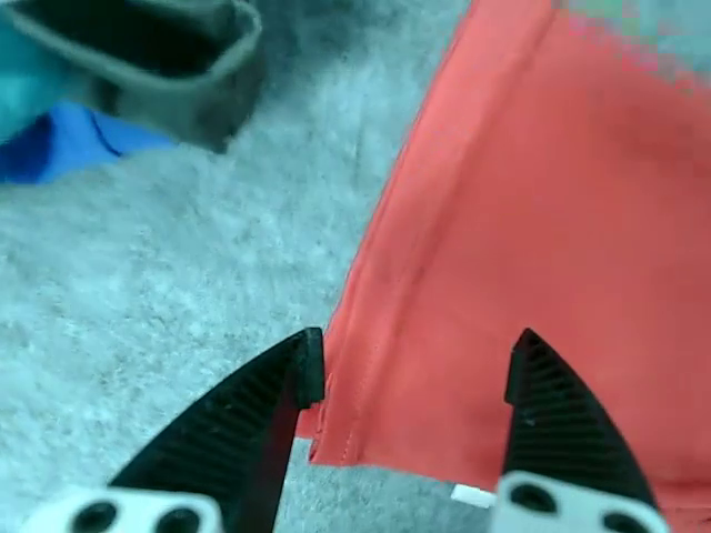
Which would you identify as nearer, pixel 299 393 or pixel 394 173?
pixel 299 393

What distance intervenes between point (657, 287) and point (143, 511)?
138 mm

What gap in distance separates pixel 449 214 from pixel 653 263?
0.058 metres

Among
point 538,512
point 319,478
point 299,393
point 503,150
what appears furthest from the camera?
point 319,478

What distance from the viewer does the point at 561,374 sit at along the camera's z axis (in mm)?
108

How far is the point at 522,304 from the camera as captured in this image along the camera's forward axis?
0.148 m

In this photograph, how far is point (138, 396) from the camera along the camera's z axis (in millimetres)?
172

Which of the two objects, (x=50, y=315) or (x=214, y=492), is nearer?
(x=214, y=492)

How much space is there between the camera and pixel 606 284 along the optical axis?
0.471 ft

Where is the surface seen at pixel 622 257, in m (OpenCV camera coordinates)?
(0.078, -0.001, 0.142)

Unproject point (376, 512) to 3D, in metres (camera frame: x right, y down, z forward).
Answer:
(0.013, 0.096, 0.193)

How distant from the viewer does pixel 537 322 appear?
0.148m

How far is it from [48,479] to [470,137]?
188 mm

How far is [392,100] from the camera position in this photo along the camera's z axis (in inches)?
5.57

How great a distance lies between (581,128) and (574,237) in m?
0.030

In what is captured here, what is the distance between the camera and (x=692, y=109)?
139mm

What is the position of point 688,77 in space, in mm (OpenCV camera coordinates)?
(95, -51, 139)

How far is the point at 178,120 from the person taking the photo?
9.7cm

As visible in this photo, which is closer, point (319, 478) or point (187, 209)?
point (187, 209)

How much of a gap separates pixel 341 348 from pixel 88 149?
8.9 cm

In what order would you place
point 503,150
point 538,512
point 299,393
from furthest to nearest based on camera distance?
point 503,150 → point 299,393 → point 538,512

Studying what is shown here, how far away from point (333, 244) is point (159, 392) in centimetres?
7.9

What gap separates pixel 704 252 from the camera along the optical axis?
5.49 inches
